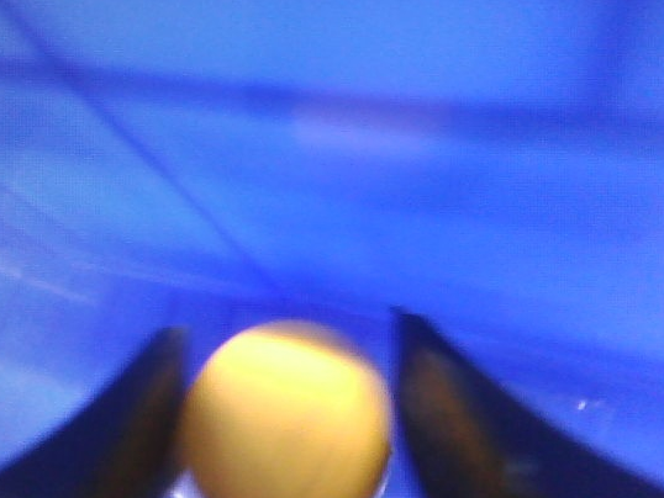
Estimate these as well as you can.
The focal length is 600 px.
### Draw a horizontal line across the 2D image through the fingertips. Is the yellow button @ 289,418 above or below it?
The yellow button @ 289,418 appears below the fingertips in the 2D image.

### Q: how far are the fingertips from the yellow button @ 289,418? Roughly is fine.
That's about 2 centimetres.

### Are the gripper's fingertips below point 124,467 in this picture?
No.

